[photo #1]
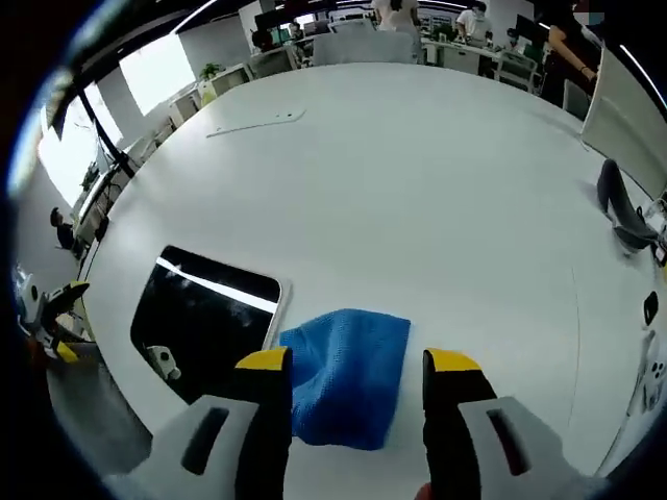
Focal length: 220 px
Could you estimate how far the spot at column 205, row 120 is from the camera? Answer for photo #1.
Around 0.559 metres.
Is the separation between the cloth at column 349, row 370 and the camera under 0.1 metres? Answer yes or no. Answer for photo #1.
No.
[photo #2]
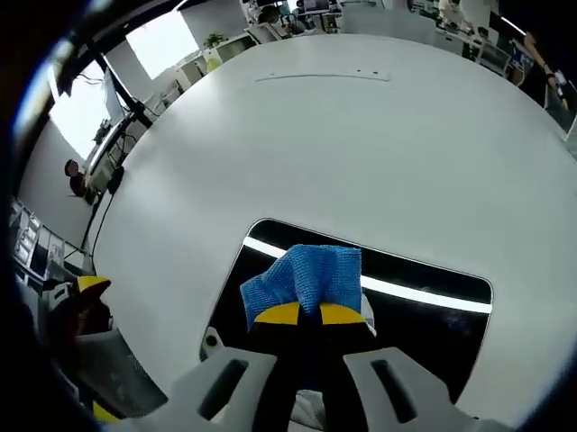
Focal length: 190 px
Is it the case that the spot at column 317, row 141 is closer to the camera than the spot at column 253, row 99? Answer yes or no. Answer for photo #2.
Yes.
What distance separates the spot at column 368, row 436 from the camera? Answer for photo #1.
Around 0.107 metres.
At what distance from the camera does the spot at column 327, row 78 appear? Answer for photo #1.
Around 0.542 metres.
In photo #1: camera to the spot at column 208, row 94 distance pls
Around 2.410 metres.
